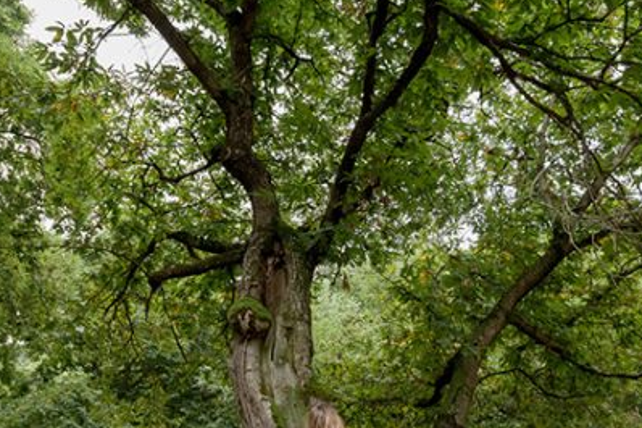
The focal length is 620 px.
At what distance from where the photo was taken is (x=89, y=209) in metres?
9.60

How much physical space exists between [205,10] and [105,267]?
3.82 metres

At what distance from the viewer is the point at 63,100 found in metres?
7.83

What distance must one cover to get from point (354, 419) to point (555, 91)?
5.63 meters

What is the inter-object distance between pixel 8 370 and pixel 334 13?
9.73 metres

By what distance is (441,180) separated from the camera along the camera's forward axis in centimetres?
842

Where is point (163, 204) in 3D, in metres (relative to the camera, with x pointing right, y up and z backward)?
(-2.28, 0.12, -9.22)

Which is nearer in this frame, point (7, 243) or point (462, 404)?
point (462, 404)

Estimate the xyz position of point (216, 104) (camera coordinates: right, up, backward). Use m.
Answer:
(-1.29, 1.35, -8.00)

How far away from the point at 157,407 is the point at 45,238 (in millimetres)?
5053

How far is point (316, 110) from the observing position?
8.89 m

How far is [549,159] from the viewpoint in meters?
6.04

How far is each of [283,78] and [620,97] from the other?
16.7 ft

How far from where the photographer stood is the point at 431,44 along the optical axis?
613cm

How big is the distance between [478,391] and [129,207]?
622 cm

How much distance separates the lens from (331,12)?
26.4ft

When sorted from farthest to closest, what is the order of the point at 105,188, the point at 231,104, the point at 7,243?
1. the point at 7,243
2. the point at 105,188
3. the point at 231,104

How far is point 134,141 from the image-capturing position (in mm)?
9452

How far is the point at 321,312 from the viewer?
106 feet

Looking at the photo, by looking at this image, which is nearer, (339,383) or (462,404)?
(462,404)

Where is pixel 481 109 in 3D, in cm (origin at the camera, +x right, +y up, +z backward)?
(228, 147, -887)

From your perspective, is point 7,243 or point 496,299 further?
point 7,243

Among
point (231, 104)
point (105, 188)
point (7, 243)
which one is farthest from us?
point (7, 243)
